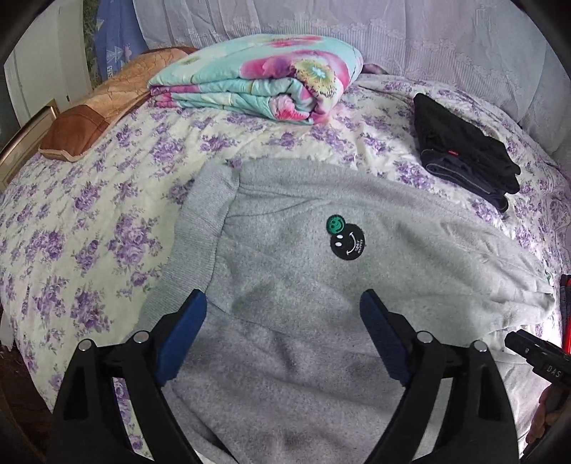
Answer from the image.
Which one is deeper in the image, the surface at x=138, y=125 or the spot located at x=303, y=286? Answer in a sentence.
Answer:
The surface at x=138, y=125 lies farther out.
I want to know how far the surface at x=331, y=181 is from the camera. (in mm) Answer in a sentence.
Answer:
I'd estimate 217 millimeters.
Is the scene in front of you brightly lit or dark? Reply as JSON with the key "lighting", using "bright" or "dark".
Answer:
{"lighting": "bright"}
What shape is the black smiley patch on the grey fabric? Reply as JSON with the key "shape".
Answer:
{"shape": "round"}
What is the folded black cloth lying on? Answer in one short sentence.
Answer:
It is lying on the sheet with the purple floral print.
